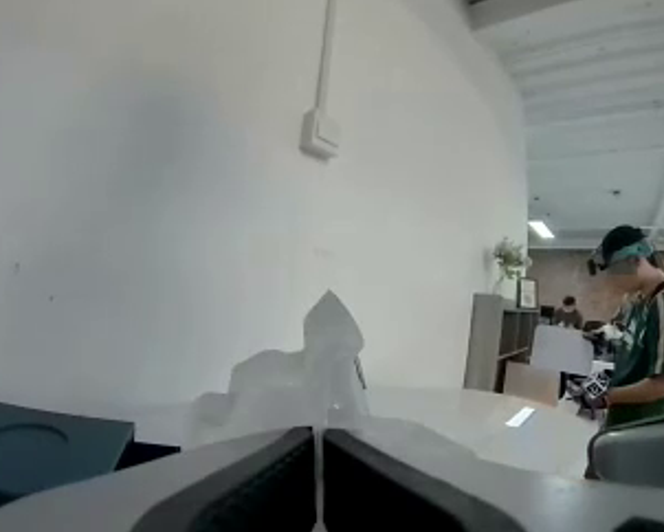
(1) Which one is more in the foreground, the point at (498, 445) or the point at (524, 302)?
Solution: point at (498, 445)
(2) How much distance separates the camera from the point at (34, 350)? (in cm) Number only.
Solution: 36.7
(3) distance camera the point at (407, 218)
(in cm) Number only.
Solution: 102.7
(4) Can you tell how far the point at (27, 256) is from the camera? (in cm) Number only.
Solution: 36.2
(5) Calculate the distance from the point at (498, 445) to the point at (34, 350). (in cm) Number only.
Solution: 75.9
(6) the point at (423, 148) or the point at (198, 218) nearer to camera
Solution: point at (198, 218)
